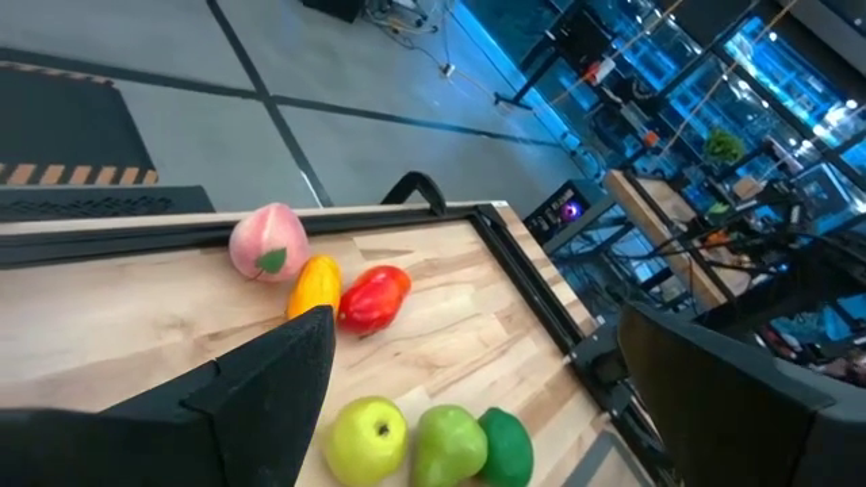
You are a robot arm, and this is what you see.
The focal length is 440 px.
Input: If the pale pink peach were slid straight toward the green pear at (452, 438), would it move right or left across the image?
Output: right
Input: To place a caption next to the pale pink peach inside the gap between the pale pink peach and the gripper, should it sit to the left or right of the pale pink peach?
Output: right
